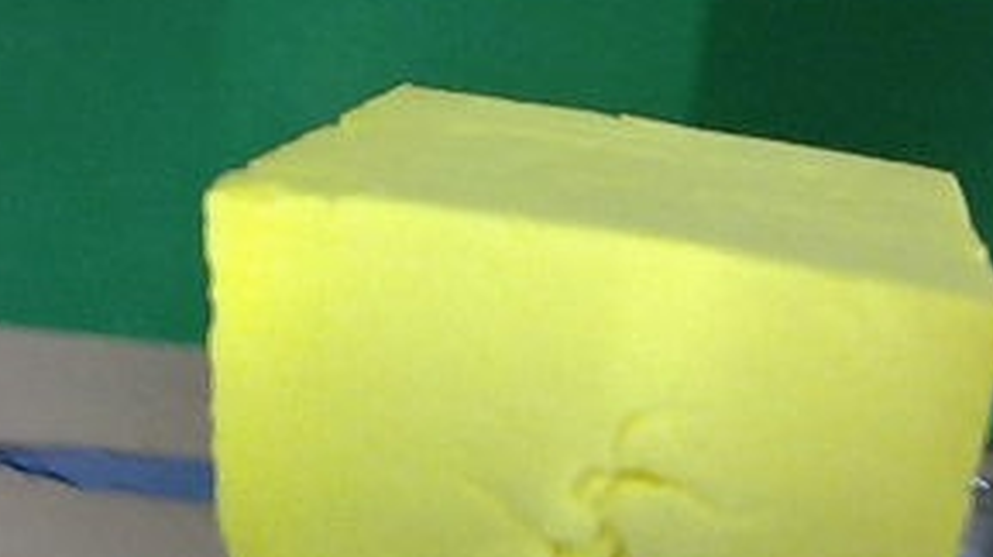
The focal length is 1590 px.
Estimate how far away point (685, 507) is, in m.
0.125
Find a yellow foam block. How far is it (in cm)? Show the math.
Pixel: (603, 410)
Endpoints: (221, 486), (967, 486)
Apparent size = 967 - 221 = 746 px
Physical size ≈ 5.9 cm
Distance from the camera = focal length × physical size / apparent size = 1590 × 5.9 / 746 = 12.6 cm
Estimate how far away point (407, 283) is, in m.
0.124
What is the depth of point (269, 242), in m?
0.126
